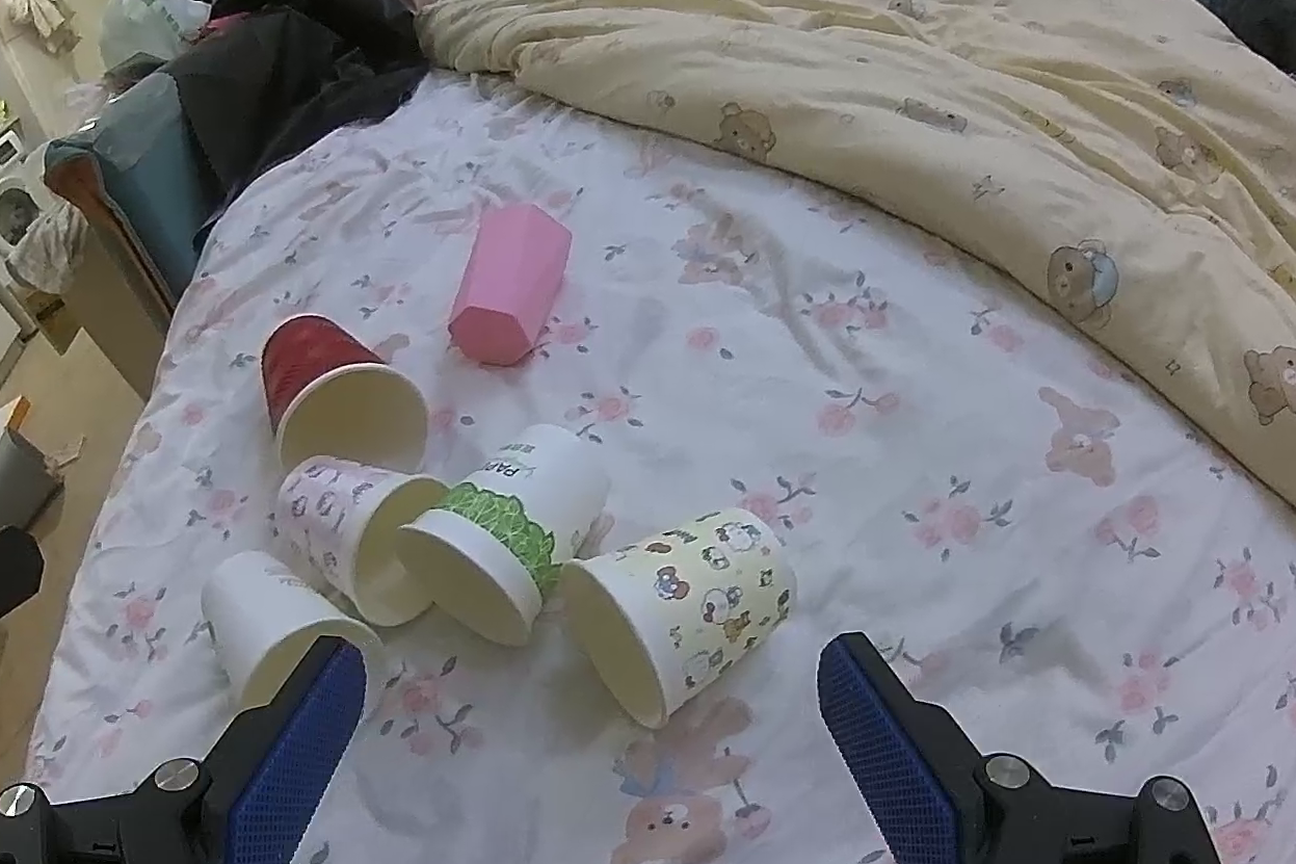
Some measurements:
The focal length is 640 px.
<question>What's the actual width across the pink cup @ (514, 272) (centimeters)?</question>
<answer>5.7 centimeters</answer>
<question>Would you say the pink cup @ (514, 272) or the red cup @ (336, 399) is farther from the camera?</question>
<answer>the pink cup</answer>
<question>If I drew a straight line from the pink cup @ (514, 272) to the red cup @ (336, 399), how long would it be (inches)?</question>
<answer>5.5 inches</answer>
